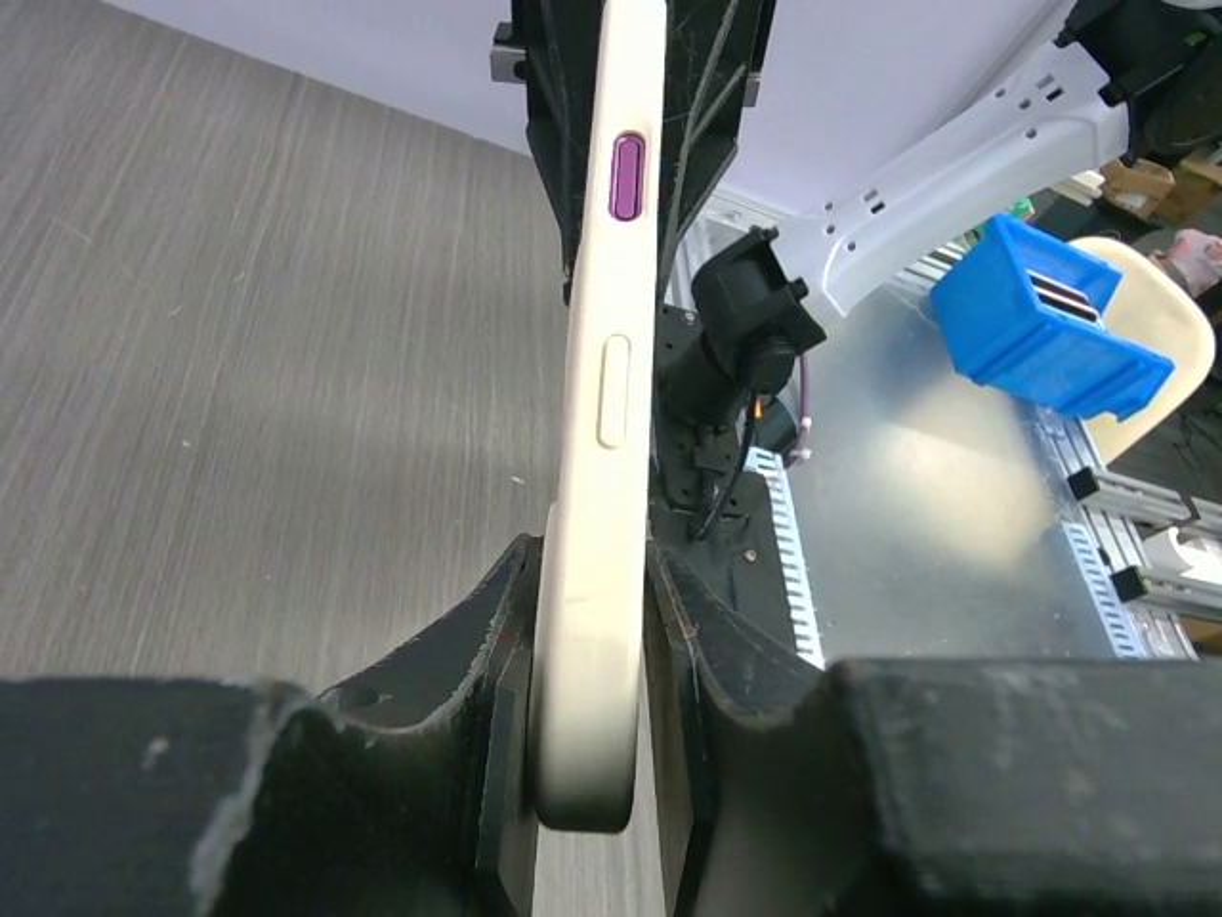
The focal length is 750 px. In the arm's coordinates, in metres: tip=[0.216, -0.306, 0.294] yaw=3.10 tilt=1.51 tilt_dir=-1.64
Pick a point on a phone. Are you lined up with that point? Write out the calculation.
Phone: at (592, 583)
Going straight down, the gripper lands at: (378, 814)
Gap right in the picture ≈ -0.019 m, ignoring height (the point only appears right of the landing spot because of the viewpoint)
Gap up in the picture ≈ -0.031 m, ignoring height (the point only appears above the landing spot because of the viewpoint)
Picture right, in the arm's axes = (cos(yaw), sin(yaw)) = (cos(3.10), sin(3.10)) = (-0.999, 0.042)
Picture up, in the arm's axes = (-sin(yaw), cos(yaw)) = (-0.042, -0.999)
Move = gap right × picture right + gap up × picture up = -0.019 × (-0.999, 0.042) + (-0.031) × (-0.042, -0.999) = (0.020, 0.030) m
New position = tip + move = (0.216, -0.306) + (0.020, 0.030) = (0.236, -0.276) m
Distance to move = √(0.020² + 0.030²) = 0.036 m
Lined up (within 0.02 m)? 0.036 ≥ 0.02, so no
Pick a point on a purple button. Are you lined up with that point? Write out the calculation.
Purple button: at (631, 144)
Going straight down, the gripper lands at: (378, 814)
Gap right in the picture ≈ -0.019 m, ignoring height (the point only appears right of the landing spot because of the viewpoint)
Gap up in the picture ≈ 0.040 m
Picture right, in the arm's axes = (cos(yaw), sin(yaw)) = (cos(3.10), sin(3.10)) = (-0.999, 0.042)
Picture up, in the arm's axes = (-sin(yaw), cos(yaw)) = (-0.042, -0.999)
Move = gap right × picture right + gap up × picture up = -0.019 × (-0.999, 0.042) + 0.040 × (-0.042, -0.999) = (0.017, -0.041) m
New position = tip + move = (0.216, -0.306) + (0.017, -0.041) = (0.233, -0.347) m
Distance to move = √(0.017² + (-0.041)²) = 0.044 m
Lined up (within 0.02 m)? 0.044 ≥ 0.02, so no
